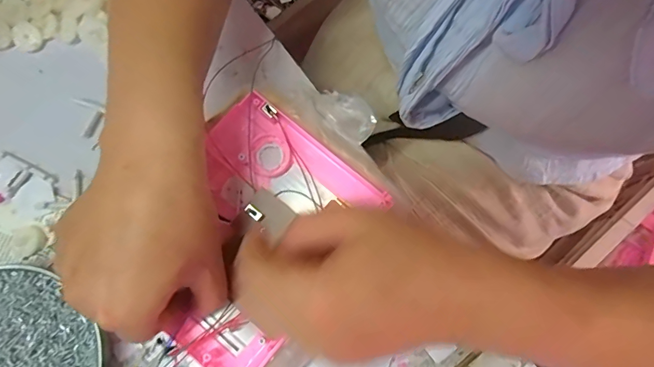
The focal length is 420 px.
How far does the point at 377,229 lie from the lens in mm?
202

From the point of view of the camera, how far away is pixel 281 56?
35.9 cm

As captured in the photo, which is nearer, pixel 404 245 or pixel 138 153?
pixel 404 245

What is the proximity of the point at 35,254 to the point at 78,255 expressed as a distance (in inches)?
5.64

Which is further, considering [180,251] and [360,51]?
[360,51]

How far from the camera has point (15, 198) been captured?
0.336 metres

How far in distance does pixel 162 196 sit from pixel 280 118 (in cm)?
11.6

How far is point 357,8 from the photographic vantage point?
0.445 m

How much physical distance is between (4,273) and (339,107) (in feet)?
0.877

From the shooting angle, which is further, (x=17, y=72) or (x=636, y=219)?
(x=636, y=219)

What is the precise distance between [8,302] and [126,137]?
0.181 m

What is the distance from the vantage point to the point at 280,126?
12.11 inches

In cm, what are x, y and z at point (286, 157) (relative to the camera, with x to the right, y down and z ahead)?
(-2.9, -1.9, 30.8)

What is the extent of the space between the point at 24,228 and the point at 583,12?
0.397 metres

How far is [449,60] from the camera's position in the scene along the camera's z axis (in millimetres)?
254

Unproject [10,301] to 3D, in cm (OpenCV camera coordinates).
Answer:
(-22.0, 8.2, 30.4)

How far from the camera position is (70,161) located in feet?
1.138

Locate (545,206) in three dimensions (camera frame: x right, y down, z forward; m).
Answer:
(0.214, 0.022, 0.398)

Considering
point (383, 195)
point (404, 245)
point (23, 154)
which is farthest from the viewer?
point (23, 154)

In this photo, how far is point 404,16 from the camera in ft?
0.945

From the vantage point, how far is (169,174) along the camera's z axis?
8.62 inches

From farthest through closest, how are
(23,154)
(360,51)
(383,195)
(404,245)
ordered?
(360,51) > (23,154) > (383,195) > (404,245)

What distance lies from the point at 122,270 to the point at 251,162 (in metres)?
0.119
